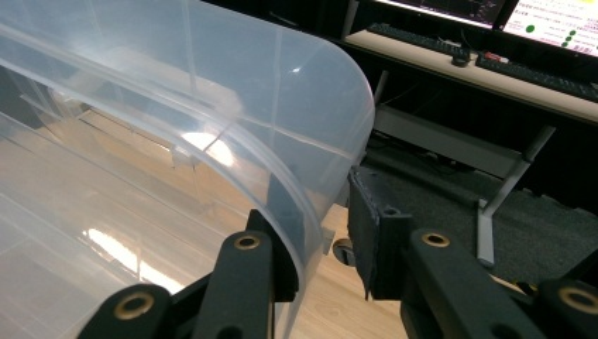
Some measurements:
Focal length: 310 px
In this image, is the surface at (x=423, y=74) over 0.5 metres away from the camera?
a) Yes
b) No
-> a)
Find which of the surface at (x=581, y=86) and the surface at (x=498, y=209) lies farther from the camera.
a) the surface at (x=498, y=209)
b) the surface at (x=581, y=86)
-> a)
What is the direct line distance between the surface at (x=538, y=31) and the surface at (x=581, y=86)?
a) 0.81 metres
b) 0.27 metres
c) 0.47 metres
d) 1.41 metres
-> b)
